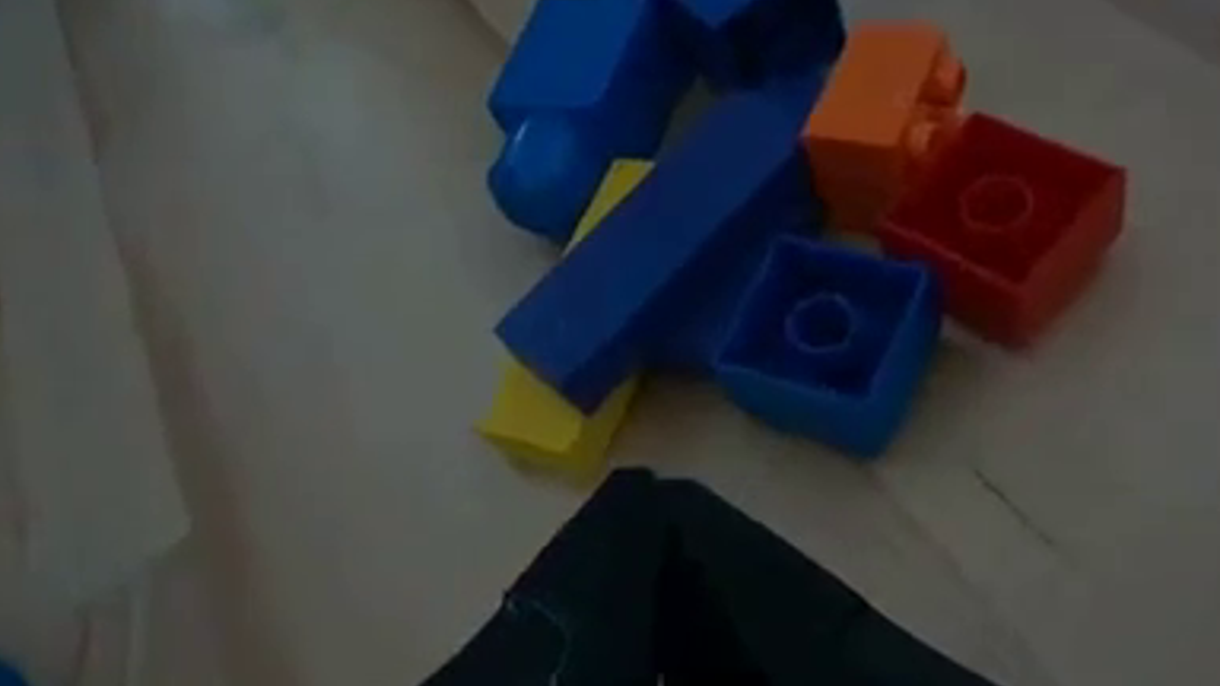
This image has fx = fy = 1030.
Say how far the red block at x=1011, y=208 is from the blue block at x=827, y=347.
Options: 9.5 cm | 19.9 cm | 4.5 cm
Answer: 4.5 cm
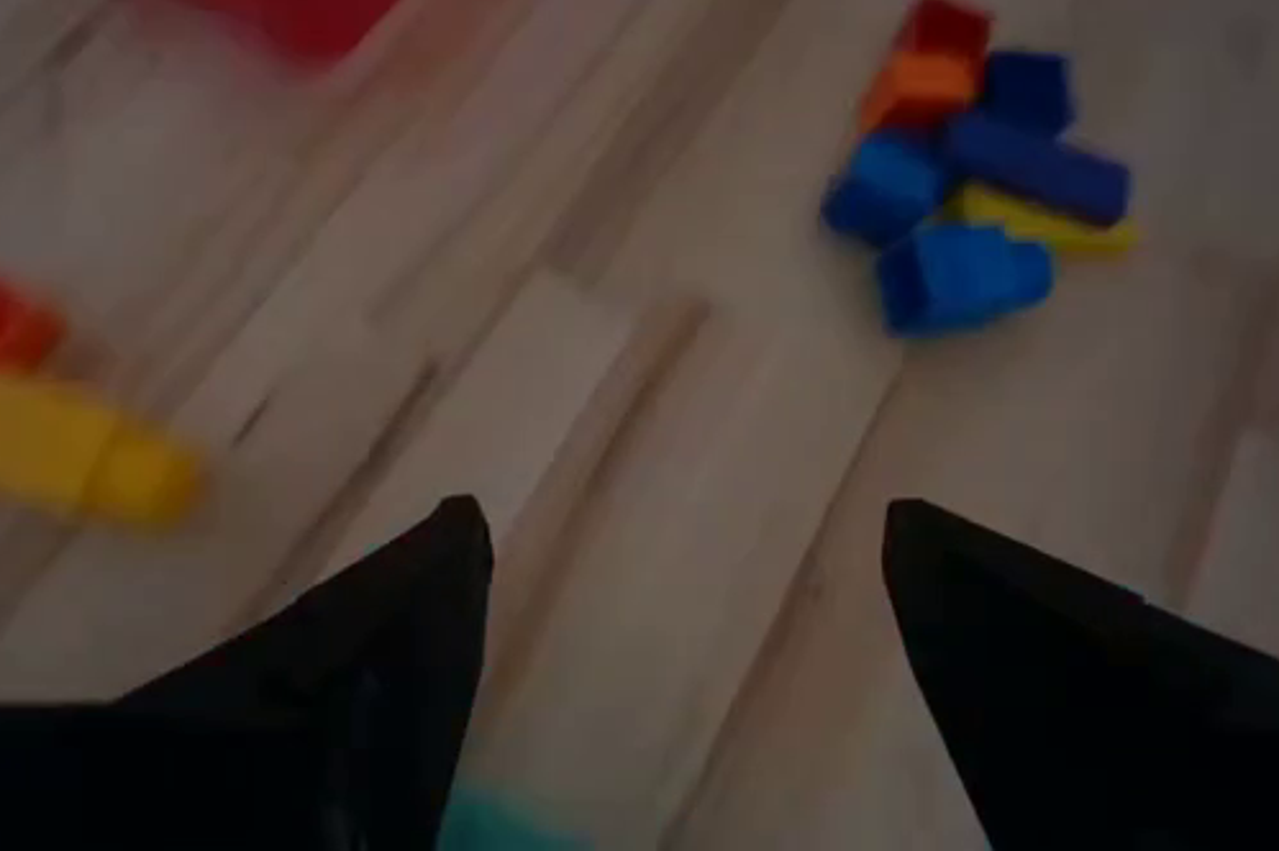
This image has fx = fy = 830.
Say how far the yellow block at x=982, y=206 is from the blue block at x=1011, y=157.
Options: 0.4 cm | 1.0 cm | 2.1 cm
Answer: 2.1 cm
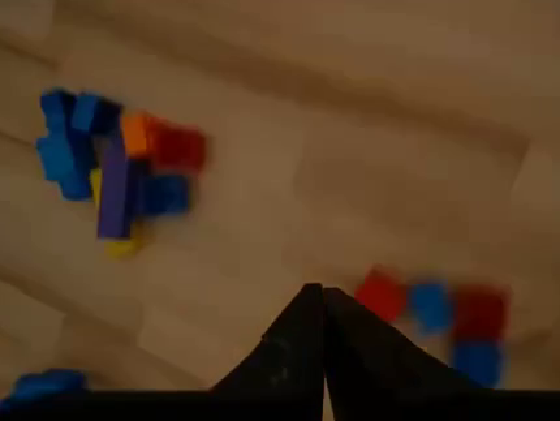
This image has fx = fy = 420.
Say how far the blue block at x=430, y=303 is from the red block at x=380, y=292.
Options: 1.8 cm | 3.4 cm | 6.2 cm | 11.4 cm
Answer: 3.4 cm
